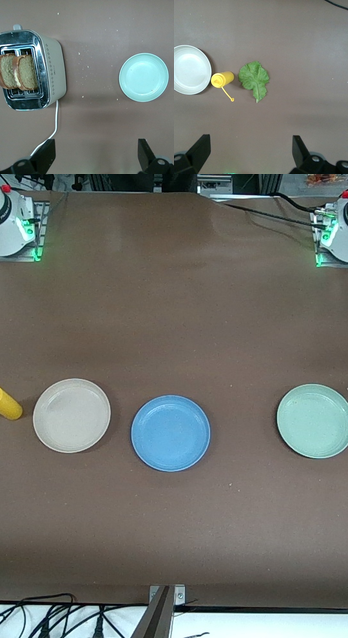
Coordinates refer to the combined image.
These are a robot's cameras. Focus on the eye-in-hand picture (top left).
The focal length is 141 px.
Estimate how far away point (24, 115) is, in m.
0.65
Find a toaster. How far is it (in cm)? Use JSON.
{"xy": [53, 69], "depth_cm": 47.6}
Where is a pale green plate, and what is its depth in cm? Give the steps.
Pixel: (144, 76)
Endpoints: (126, 95), (161, 59)
Size in pixels = sqrt((161 - 126)**2 + (95 - 59)**2) = 50 px
Physical size ~ 19.8 cm
Depth = focal length * physical size / size in pixels = 141 * 19.8 / 50 = 55.8 cm
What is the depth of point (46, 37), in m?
0.48
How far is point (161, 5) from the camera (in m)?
0.53
